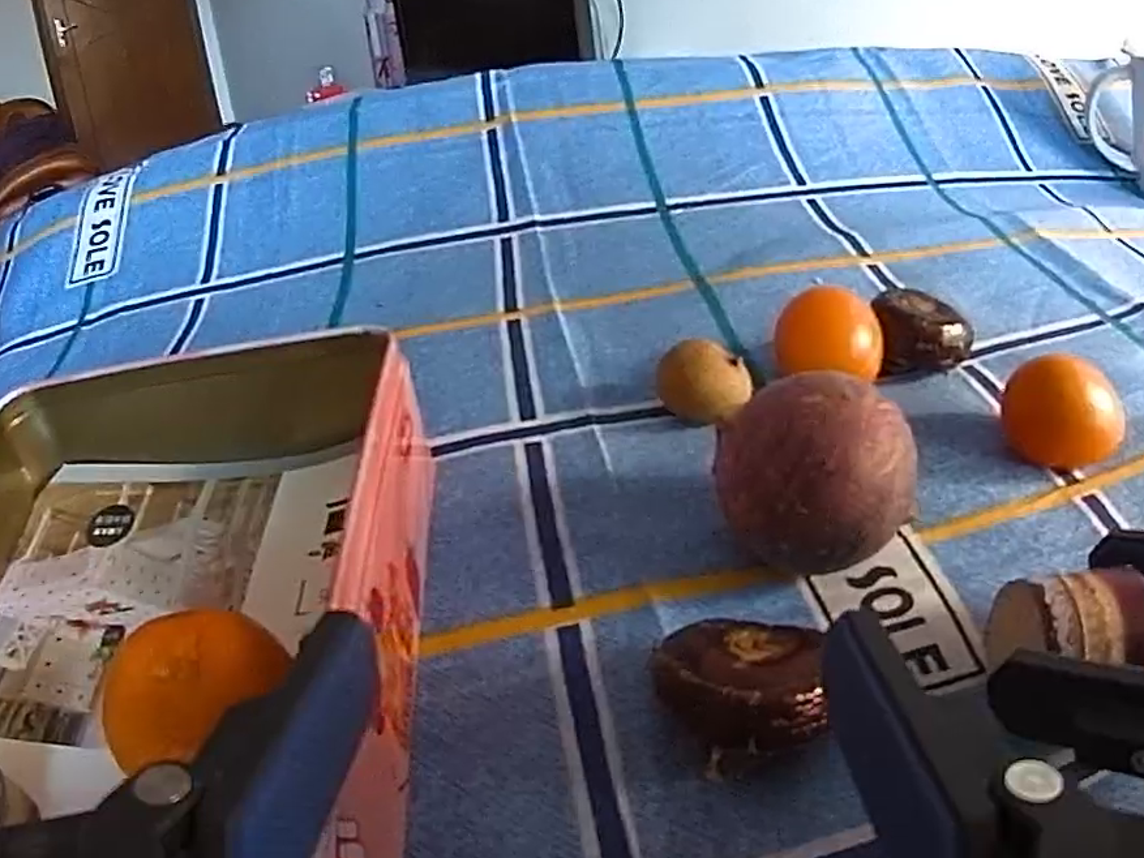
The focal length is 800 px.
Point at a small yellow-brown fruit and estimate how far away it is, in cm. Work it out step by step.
Pixel: (701, 382)
Endpoints: (671, 412), (730, 353)
Apparent size = √((730 - 671)² + (412 - 353)²) = 83 px
Actual size ≈ 2.6 cm
Depth = focal length · actual size / apparent size = 800 · 2.6 / 83 = 25.1 cm
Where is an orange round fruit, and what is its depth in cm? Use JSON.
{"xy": [172, 677], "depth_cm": 13.6}
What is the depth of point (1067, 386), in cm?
20.3
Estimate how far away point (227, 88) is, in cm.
382.8
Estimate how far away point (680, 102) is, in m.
0.42
